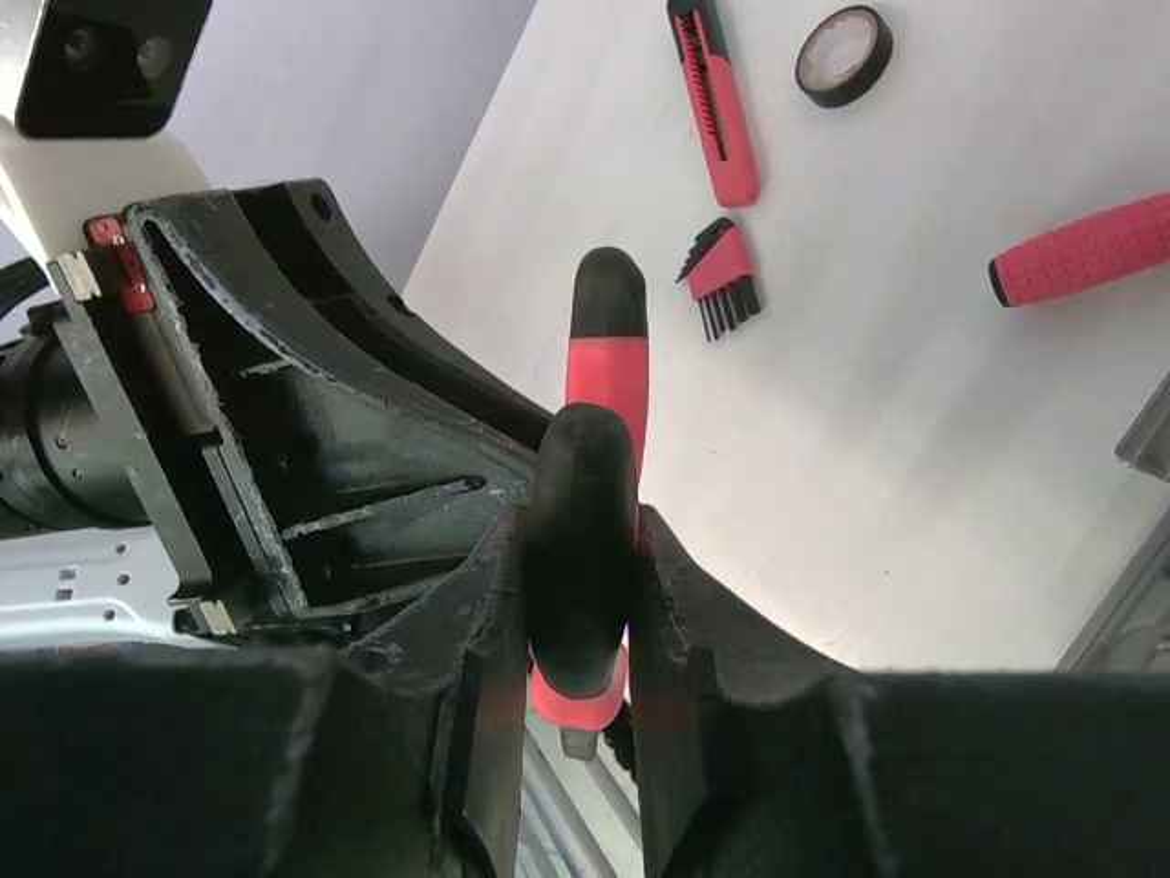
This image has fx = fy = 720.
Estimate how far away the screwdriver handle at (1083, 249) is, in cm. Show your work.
Physical size ≈ 2.2 cm
Endpoints: (1074, 221), (1095, 283)
Size in the image = √((1095 − 1074)² + (283 − 221)²) = 65 px
Distance from the camera = focal length × physical size / size in the image = 720 × 2.2 / 65 = 24.4 cm
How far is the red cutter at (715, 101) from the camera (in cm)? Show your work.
Physical size ≈ 2.5 cm
Endpoints: (693, 107), (739, 95)
Size in the image = √((739 − 693)² + (107 − 95)²) = 48 px
Distance from the camera = focal length × physical size / size in the image = 720 × 2.5 / 48 = 37.5 cm
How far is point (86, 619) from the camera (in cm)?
35.0
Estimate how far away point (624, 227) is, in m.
0.423
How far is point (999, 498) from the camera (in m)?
0.248
